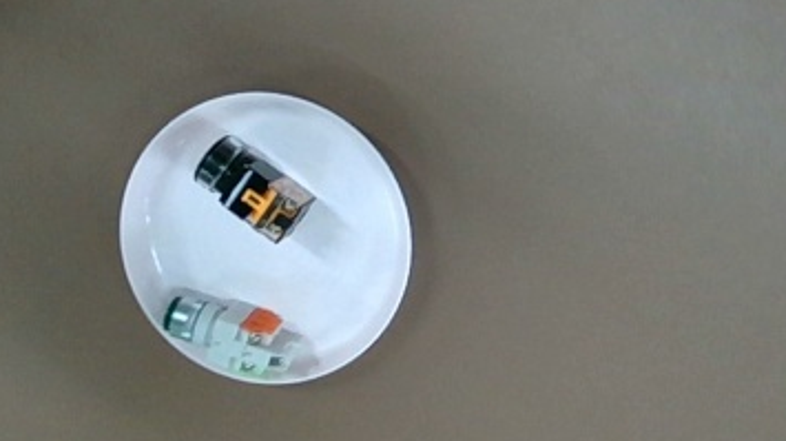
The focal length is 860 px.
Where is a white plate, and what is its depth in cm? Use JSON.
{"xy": [331, 278], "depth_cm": 54.2}
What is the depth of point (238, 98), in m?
0.52
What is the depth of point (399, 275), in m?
0.53
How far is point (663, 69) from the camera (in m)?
0.51
